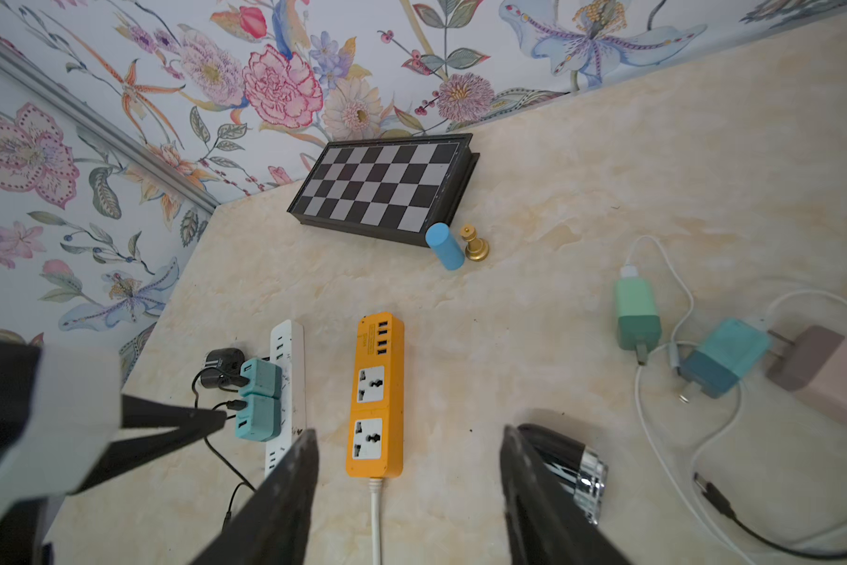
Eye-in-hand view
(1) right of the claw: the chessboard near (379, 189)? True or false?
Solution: False
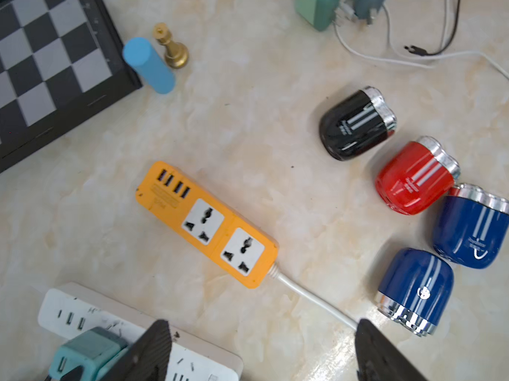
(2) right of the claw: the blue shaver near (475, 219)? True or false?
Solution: True
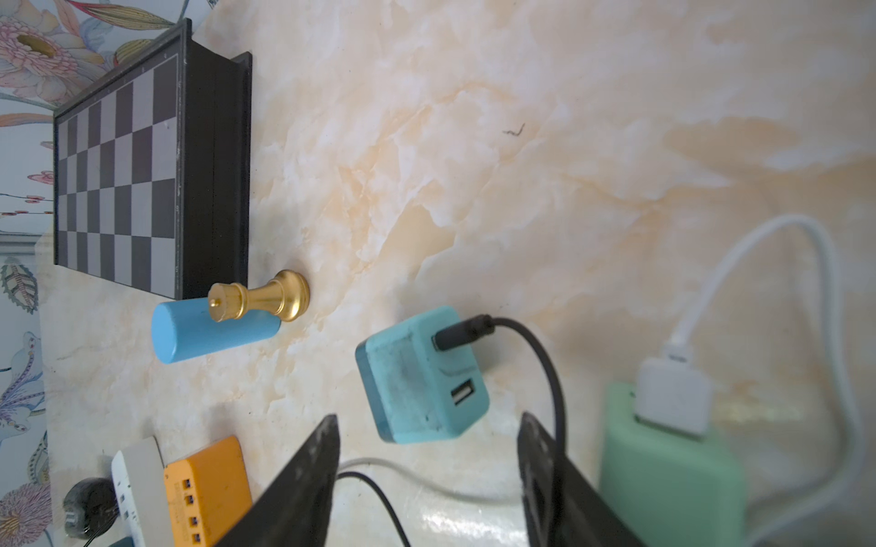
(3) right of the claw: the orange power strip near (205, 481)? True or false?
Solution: False
